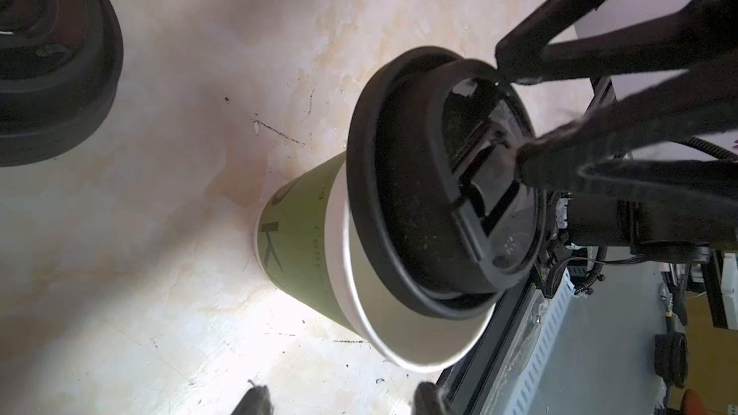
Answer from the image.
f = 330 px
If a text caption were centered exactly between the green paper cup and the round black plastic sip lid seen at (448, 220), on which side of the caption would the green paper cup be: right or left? Left
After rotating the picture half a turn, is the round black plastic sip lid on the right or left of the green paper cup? Left
